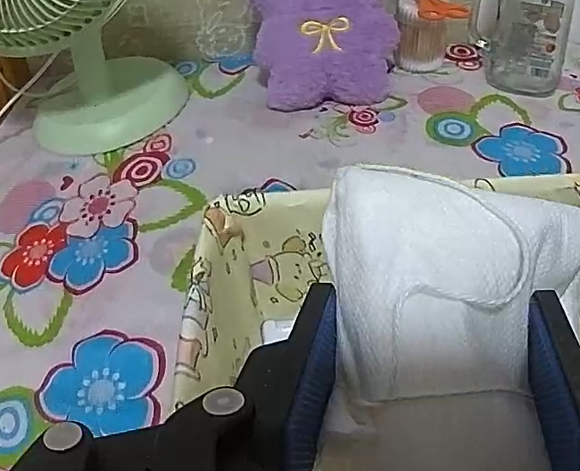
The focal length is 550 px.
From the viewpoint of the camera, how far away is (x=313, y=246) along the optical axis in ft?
0.898

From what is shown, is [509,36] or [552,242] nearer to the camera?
[552,242]

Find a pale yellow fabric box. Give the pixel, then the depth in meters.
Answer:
(236, 276), 0.273 meters

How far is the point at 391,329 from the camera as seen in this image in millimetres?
97

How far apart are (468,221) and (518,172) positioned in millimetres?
338

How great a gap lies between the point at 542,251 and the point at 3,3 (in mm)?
409

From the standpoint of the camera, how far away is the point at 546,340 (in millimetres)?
88

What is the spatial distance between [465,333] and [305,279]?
0.195 m

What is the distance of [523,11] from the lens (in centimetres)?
44.7

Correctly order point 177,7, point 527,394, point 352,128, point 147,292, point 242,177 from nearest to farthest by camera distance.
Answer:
point 527,394, point 147,292, point 242,177, point 352,128, point 177,7

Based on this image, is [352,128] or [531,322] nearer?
[531,322]

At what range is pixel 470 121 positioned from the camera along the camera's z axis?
0.470 metres

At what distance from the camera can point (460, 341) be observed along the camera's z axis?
0.095 metres

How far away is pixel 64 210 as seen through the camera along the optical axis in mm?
433

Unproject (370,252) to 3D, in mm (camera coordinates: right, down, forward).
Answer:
(16, 3, 107)

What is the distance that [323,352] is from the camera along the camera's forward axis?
100 millimetres

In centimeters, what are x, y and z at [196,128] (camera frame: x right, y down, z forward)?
(-8.9, -9.6, 50.3)

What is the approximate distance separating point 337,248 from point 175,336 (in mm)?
238
